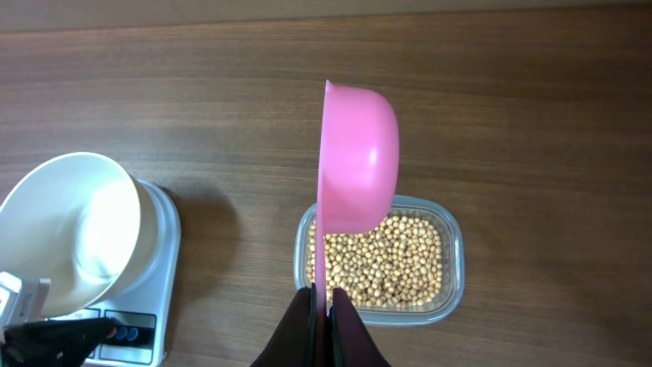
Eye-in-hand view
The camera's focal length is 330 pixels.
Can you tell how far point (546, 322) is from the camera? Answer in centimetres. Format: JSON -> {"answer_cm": 34.5}
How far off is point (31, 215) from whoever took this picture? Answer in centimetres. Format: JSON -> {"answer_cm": 36.4}
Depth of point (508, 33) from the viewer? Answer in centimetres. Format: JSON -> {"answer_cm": 44.5}
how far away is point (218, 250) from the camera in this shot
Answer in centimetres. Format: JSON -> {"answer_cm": 41.0}
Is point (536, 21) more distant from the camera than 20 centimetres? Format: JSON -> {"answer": true}
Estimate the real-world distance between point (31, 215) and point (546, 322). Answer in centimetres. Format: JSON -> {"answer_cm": 57.2}
